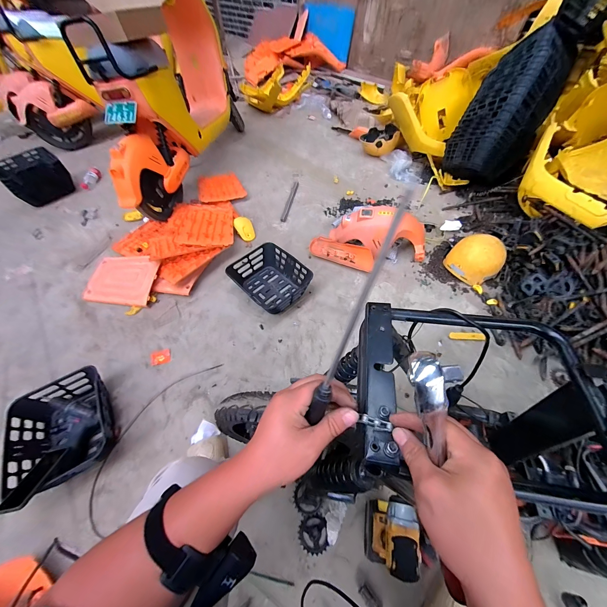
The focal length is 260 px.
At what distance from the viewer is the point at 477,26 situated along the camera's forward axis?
1.780 metres

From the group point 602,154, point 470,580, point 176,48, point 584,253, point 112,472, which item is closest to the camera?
point 470,580

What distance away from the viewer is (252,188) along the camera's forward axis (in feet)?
5.485

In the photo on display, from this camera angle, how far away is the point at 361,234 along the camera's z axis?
118.3 cm

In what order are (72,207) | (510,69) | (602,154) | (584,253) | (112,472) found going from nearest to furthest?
(112,472), (584,253), (602,154), (510,69), (72,207)

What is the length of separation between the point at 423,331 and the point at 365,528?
640 mm

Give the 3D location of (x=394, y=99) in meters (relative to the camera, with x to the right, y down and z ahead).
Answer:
(0.541, -1.208, 1.554)

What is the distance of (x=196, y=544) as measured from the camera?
258 mm

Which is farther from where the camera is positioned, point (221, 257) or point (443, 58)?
point (443, 58)

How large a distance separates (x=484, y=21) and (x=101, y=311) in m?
2.899

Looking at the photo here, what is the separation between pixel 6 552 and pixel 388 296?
1.394m

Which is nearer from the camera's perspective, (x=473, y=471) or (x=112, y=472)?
(x=473, y=471)

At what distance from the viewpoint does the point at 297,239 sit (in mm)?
1351

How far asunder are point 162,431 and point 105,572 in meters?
0.683

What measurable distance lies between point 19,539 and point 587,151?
2.338 m

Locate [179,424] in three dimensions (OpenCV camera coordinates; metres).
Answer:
(-0.410, 0.401, 0.870)

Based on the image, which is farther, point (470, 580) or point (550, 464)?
point (550, 464)

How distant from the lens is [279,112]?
2.356m

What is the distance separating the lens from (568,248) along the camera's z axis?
98.0cm

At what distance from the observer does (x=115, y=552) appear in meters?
0.263

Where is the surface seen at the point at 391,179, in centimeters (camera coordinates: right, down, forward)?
(53.4, -75.3, 159.1)

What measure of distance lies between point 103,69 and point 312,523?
1.946 metres

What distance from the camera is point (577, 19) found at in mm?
1183
